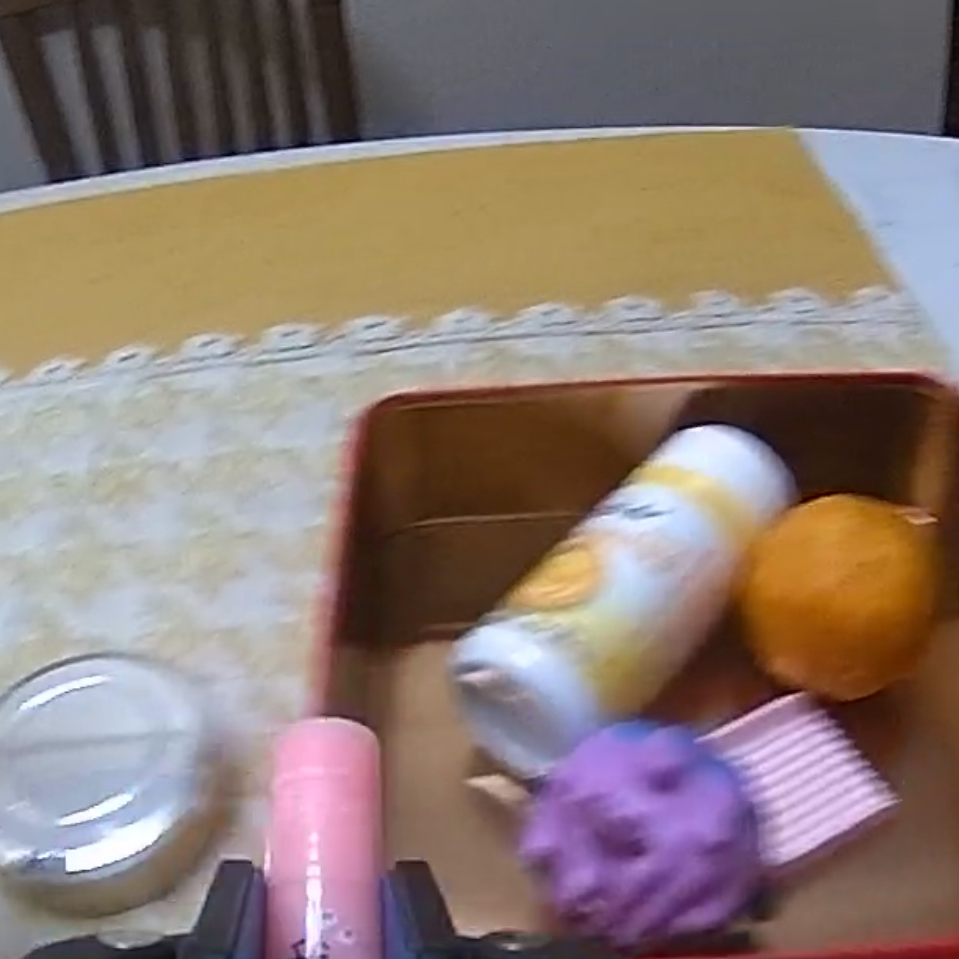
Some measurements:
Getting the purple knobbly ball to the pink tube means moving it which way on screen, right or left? left
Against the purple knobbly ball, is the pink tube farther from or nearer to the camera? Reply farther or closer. closer
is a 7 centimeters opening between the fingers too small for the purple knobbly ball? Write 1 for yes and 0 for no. 0
